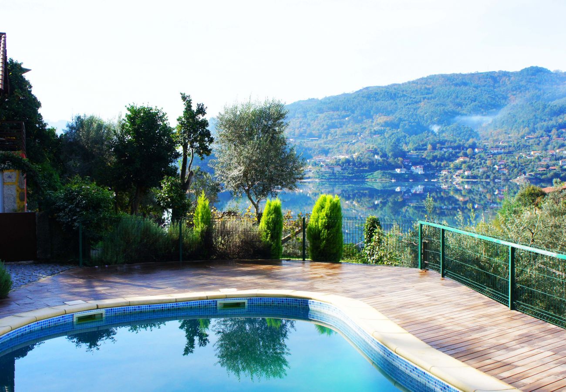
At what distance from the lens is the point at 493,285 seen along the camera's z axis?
7.96m

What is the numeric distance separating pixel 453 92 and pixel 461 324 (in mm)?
70581

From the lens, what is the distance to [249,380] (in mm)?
5285

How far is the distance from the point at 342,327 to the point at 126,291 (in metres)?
3.74

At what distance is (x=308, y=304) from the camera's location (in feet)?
24.3

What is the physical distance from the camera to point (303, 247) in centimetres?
1147

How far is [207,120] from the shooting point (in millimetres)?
22438

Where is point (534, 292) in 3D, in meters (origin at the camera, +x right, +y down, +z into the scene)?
(4.42, 1.70, 8.05)

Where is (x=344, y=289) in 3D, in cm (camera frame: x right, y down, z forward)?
(107, 162, 792)

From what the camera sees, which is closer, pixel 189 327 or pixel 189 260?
pixel 189 327

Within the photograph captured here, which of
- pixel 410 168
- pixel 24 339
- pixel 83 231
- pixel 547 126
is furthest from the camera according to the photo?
pixel 547 126

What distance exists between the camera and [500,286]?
316 inches

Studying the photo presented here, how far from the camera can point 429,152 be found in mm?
52781

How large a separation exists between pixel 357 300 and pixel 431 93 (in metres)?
67.8

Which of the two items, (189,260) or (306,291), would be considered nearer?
(306,291)

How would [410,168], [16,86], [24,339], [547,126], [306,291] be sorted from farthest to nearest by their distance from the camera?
[547,126] → [410,168] → [16,86] → [306,291] → [24,339]

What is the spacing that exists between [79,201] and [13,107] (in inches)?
506

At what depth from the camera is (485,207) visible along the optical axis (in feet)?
121

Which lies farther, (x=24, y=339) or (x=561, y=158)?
(x=561, y=158)

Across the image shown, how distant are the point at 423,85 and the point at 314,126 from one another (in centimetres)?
2207

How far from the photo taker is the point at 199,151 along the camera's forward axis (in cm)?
2219

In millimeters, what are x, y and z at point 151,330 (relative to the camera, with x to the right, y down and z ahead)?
(-1930, 1974, 6707)

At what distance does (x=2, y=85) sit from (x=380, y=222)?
14.6 metres
